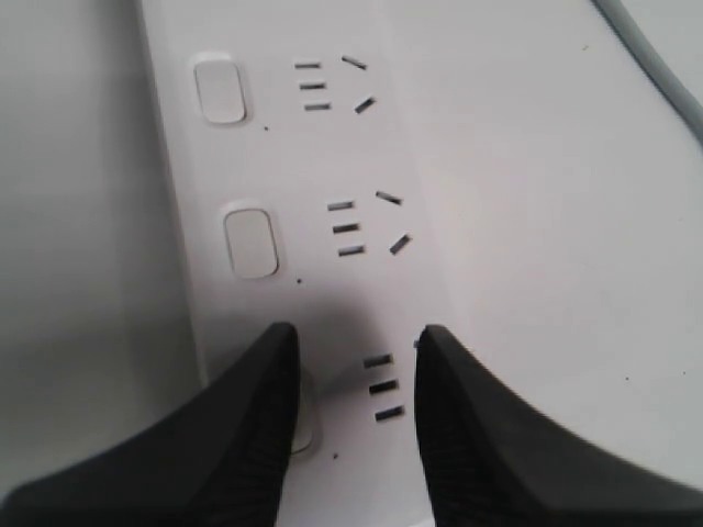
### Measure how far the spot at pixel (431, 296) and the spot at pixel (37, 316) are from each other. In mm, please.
That's roughly 103 mm.

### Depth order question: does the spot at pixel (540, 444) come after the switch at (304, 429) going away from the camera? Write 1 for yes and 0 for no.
0

